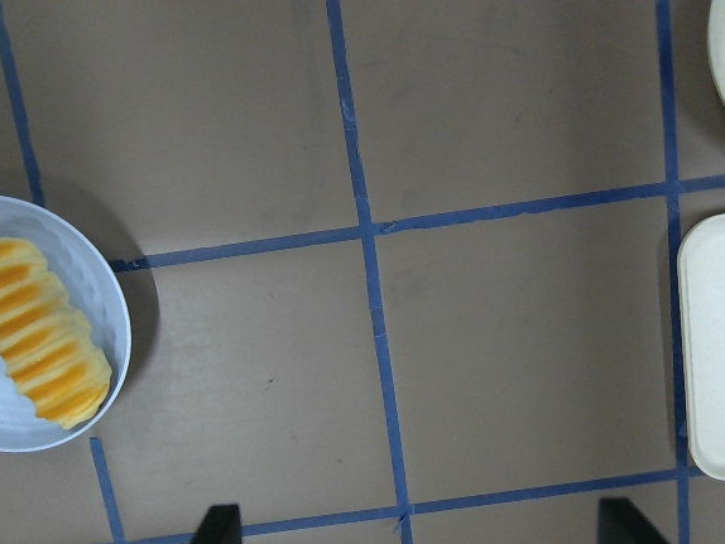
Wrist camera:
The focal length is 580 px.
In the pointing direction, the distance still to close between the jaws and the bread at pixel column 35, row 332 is 26.8 centimeters.
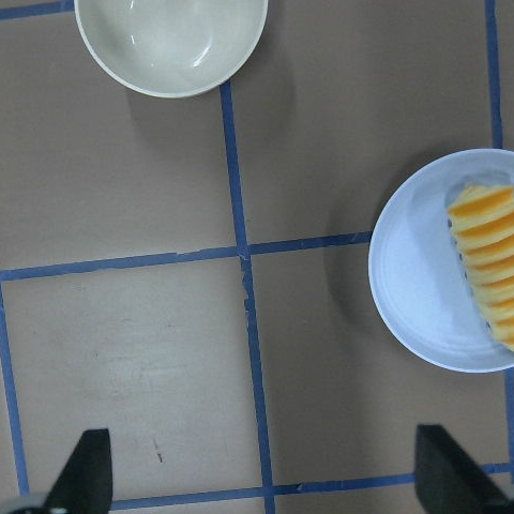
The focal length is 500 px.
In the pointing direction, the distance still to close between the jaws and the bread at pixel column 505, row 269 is 26.6 centimeters.
